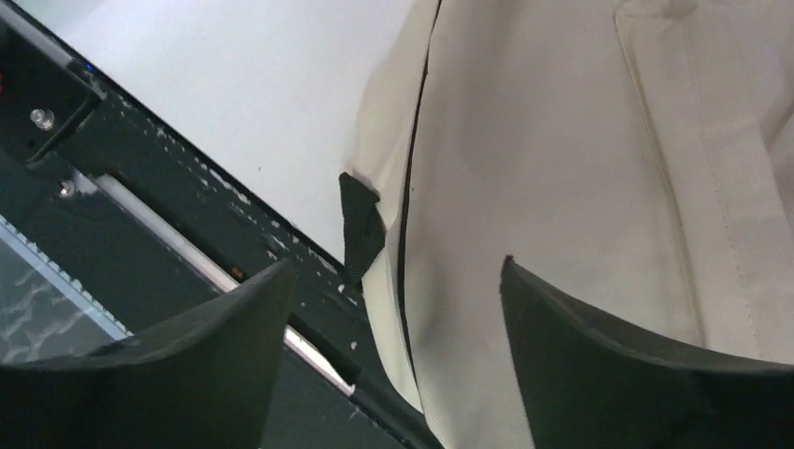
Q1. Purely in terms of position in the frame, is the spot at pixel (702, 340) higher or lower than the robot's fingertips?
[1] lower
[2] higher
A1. 1

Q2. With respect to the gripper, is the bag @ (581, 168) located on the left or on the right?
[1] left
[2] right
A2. 2

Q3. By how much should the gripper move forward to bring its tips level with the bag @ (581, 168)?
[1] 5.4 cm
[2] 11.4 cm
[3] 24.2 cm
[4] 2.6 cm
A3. 2

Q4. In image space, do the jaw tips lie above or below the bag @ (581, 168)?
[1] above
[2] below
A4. 2

